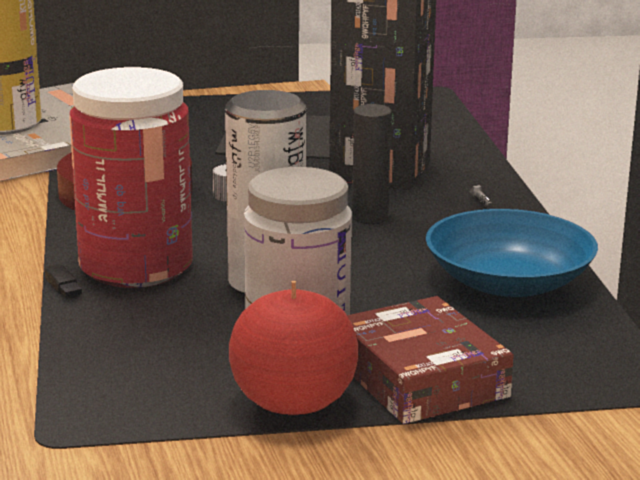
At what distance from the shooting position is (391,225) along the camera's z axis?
1103 millimetres

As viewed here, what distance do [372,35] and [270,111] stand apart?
0.227m

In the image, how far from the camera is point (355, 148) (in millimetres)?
1089

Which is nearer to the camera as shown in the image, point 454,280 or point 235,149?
point 235,149

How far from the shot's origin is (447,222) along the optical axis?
1.037 meters

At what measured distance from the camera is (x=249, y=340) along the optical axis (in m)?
0.813

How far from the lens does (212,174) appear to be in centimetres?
120.1

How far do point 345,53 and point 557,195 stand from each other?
6.950 feet

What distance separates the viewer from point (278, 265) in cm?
89.1

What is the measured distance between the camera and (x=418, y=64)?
114.3 cm

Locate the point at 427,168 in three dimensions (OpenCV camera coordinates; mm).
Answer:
(90, -60, 1218)

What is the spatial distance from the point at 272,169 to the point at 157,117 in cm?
8.5

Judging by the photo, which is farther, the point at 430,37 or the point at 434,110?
the point at 434,110

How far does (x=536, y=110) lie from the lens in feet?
12.300

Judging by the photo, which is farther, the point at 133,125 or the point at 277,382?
the point at 133,125

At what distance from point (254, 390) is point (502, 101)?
5.069 feet

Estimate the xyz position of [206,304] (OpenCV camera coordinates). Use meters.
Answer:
(-0.076, 0.043, 0.975)
